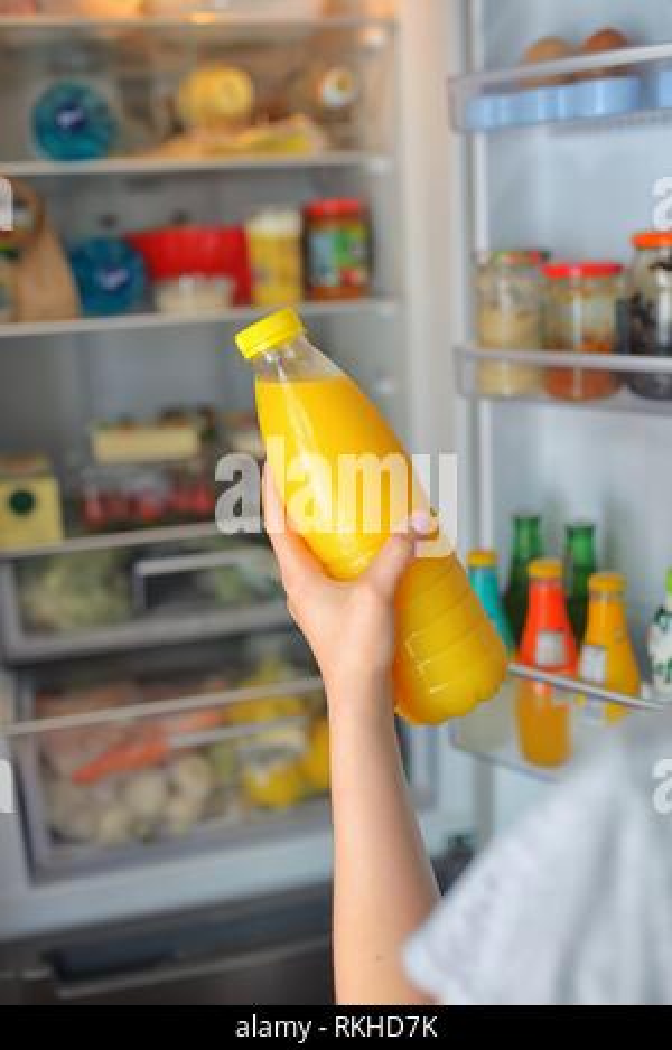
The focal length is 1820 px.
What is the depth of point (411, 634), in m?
1.098
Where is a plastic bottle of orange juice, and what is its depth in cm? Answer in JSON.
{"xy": [368, 513], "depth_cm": 108.5}
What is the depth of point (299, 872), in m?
1.825
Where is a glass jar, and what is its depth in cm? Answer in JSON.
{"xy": [509, 319], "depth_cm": 146.6}
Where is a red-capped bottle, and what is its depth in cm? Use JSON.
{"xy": [545, 659], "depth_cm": 148.8}
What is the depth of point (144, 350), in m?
1.948
